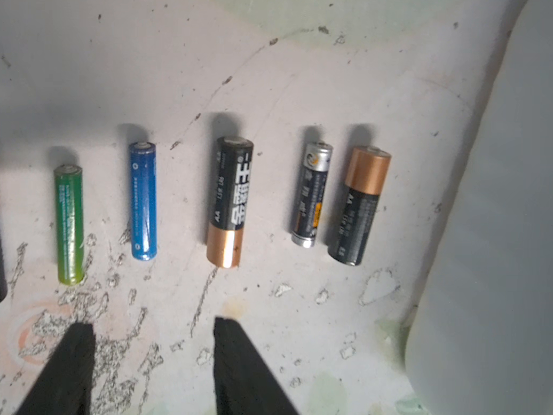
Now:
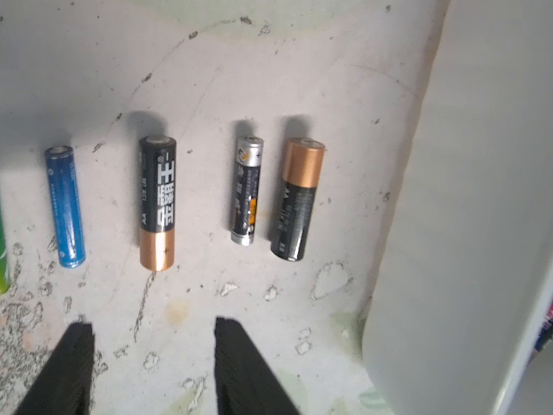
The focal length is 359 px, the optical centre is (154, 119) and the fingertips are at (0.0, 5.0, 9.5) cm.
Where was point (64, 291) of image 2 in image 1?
[130, 284]
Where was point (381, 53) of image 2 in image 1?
[445, 68]
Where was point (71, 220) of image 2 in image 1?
[148, 214]
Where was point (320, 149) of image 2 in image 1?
[386, 158]
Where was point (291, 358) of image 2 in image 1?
[335, 361]
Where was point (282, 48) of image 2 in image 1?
[354, 59]
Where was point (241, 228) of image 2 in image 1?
[304, 230]
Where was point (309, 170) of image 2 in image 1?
[374, 177]
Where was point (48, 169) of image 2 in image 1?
[132, 163]
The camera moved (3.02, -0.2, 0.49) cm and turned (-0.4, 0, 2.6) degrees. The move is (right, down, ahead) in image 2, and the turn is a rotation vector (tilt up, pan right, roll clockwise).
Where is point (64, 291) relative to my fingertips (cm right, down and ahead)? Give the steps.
In image 1: (130, 284)
Lens distortion: small
Corrected for the turn = (130, 284) rotated by (0.4, 0, -2.6) degrees = (138, 282)
Shift in x = 138 − 64 = 74 px
Pixels from centre = 138 − 154 = -16 px
Depth = (focal length × move right − pixels from centre × move ahead) / shift = (359 × 3.02 − (-16) × 0.49) / 74 = (1084.18 − (-7.84)) / 74 = 1092.02 / 74 = 14.8 cm
Right of the camera ≈ -3.7 cm
Down from the camera ≈ 6.6 cm
Offset = (right, down, depth) − fingertips = (-3.7, 6.6, 14.8) − (0.0, 5.0, 9.5) = (-3.7, 1.6, 5.3) cm
Would closing now pinch that exact spot? no
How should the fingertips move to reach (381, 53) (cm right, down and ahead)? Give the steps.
In image 1: (445, 68)
Lens distortion: small
Corrected for the turn = (445, 68) rotated by (0.4, 0, -2.6) degrees = (443, 52)
Shift in x = 443 − 381 = 62 px
Pixels from centre = 443 − 154 = 289 px
Depth = (focal length × move right − pixels from centre × move ahead) / shift = (359 × 3.02 − 289 × 0.49) / 62 = (1084.18 − 141.61) / 62 = 942.57 / 62 = 15.2 cm
Right of the camera ≈ 9.7 cm
Down from the camera ≈ -2.6 cm
Offset = (right, down, depth) − fingertips = (9.7, -2.6, 15.2) − (0.0, 5.0, 9.5) = (9.7, -7.6, 5.7) cm
Would closing now pinch that exact spot? no
